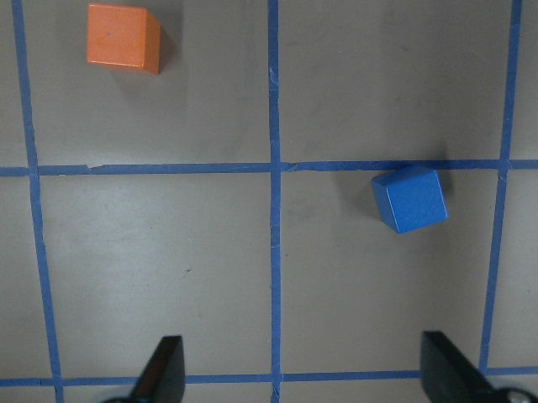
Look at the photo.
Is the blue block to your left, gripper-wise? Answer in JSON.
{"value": false}
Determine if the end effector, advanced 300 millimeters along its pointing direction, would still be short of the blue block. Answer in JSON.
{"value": false}
